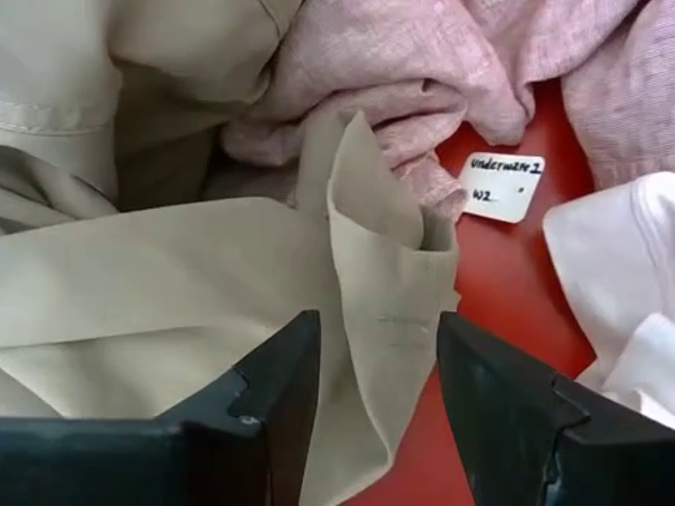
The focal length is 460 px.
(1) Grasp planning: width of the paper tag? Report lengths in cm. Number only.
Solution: 3.9
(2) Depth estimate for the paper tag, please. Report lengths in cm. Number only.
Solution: 23.2
